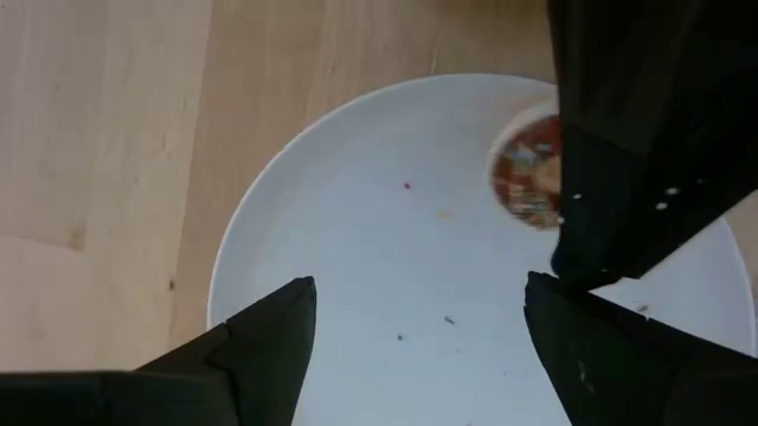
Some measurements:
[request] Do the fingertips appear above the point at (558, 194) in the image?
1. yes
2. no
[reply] 2
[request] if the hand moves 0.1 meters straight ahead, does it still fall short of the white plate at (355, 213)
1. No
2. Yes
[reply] 1
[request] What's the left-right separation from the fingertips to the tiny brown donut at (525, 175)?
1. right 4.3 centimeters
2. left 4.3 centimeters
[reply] 1
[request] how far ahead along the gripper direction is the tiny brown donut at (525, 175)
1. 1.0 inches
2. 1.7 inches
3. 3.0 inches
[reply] 2
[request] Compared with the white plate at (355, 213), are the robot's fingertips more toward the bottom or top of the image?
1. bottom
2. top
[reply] 1
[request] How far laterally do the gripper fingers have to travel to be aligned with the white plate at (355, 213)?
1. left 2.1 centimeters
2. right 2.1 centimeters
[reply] 1
